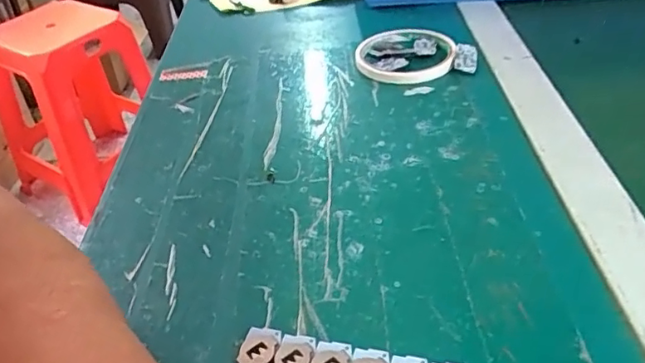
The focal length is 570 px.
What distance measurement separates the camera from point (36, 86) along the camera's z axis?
4.423 ft

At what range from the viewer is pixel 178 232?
36.1cm

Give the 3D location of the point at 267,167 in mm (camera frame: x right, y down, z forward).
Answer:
(-39, -10, 407)

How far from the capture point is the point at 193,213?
374mm

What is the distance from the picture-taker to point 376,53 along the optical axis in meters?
0.52

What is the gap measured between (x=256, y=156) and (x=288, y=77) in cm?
11.8

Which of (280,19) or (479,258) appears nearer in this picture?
(479,258)

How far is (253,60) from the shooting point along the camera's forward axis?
55.3cm

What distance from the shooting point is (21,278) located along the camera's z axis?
0.25 metres

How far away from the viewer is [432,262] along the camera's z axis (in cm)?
32.4

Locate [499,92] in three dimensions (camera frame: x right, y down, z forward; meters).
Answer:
(0.142, -0.071, 0.470)

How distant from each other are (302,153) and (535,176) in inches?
6.24

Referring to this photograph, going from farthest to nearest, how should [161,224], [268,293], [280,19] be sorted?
[280,19] → [161,224] → [268,293]

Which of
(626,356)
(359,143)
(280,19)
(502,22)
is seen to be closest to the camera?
(626,356)

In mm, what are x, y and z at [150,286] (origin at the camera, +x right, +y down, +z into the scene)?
(-100, 61, 326)

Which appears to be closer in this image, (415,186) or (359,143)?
(415,186)

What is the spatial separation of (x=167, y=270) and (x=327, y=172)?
12.8 centimetres

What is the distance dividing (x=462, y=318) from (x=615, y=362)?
69mm

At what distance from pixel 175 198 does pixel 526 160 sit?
0.787 feet

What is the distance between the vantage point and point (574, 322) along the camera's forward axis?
28.6cm

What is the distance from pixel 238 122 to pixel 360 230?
0.16m

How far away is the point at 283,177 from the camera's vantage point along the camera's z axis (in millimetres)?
396

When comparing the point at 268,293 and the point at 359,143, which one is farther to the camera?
the point at 359,143
